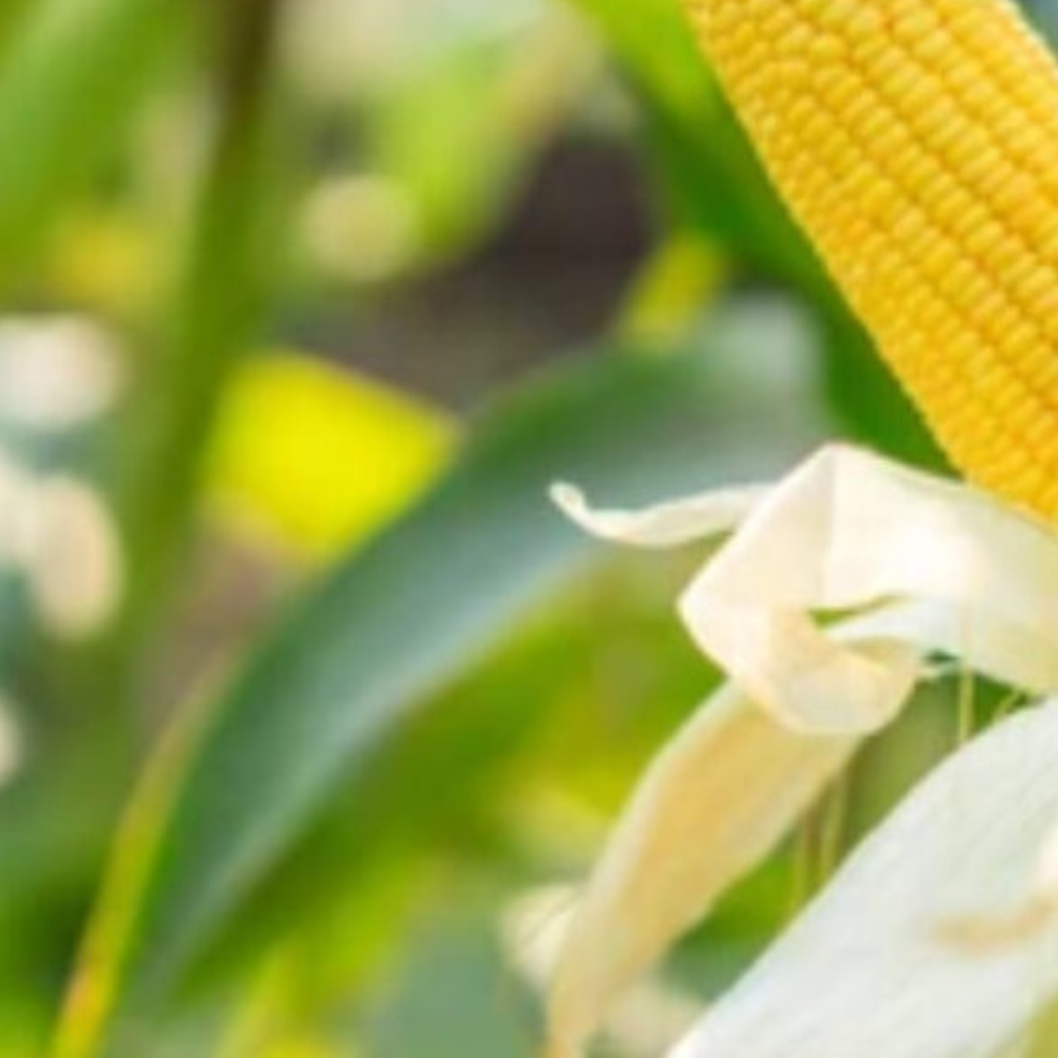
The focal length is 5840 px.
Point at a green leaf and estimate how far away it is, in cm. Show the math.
Position in the image: (446, 605)
Edge pixels: (96, 957), (779, 320)
Apparent span = √((779 - 96)² + (957 - 320)²) = 934 px
Physical span ≈ 23.6 cm
Distance = focal length · physical span / apparent span = 5840 · 23.6 / 934 = 147.6 cm
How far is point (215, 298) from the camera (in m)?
1.93
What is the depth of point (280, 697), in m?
1.46
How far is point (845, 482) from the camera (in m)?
0.99
